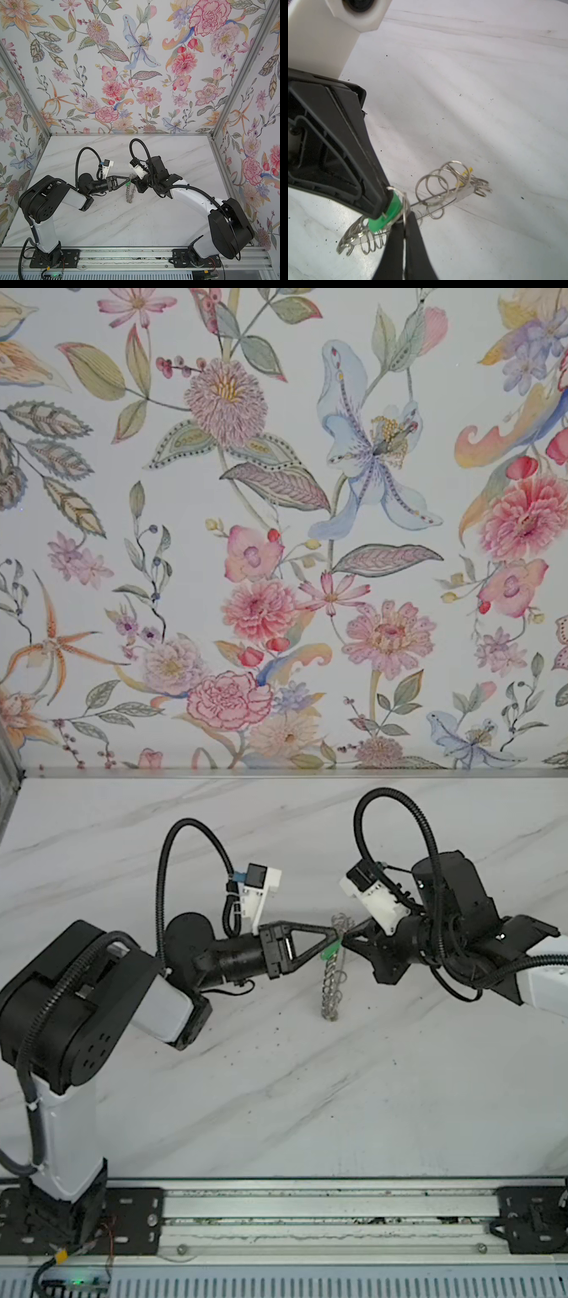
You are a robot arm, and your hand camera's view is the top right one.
The camera sees the spot at pixel (511, 177) at a depth of 0.235 meters.
Given the spot at pixel (525, 154) and the spot at pixel (333, 117), the farther one from the lens is the spot at pixel (525, 154).
For the spot at pixel (379, 225) versus the spot at pixel (398, 63), closer to the camera is the spot at pixel (379, 225).
Along the camera's viewing axis, the spot at pixel (308, 265) is 0.205 meters out.
The distance between the lens and the spot at pixel (485, 69) is 0.301 meters.
